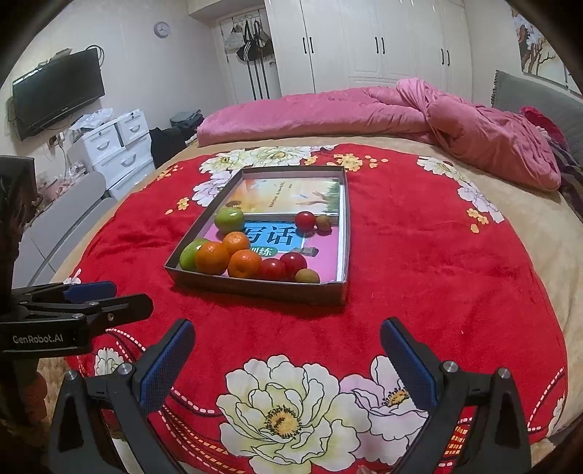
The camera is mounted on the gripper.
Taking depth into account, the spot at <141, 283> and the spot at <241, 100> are 361.0 centimeters apart.
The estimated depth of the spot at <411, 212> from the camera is 31.9 centimeters.
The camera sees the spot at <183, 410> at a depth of 16.4 centimeters.
